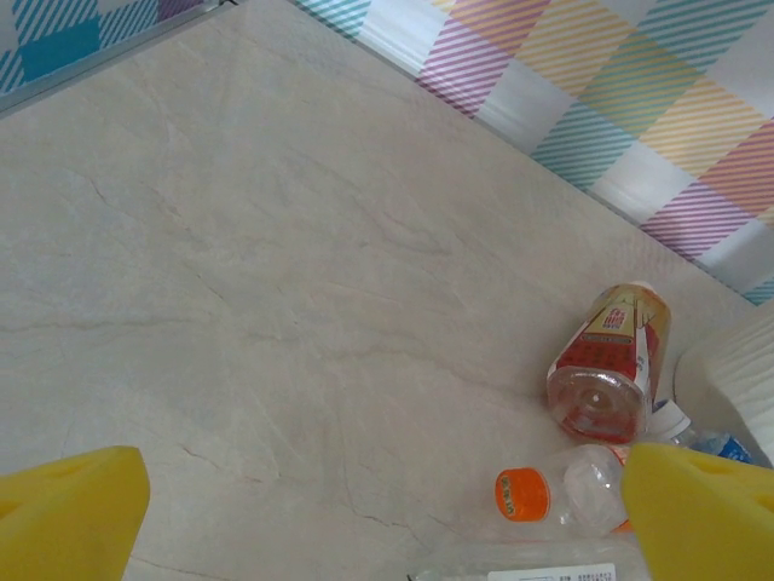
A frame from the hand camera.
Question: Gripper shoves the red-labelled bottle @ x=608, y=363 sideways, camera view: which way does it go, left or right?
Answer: Right

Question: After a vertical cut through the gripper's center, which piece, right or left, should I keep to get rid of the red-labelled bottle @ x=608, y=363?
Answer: Left

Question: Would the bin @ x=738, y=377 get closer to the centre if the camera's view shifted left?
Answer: No

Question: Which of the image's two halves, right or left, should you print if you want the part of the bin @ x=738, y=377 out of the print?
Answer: Left

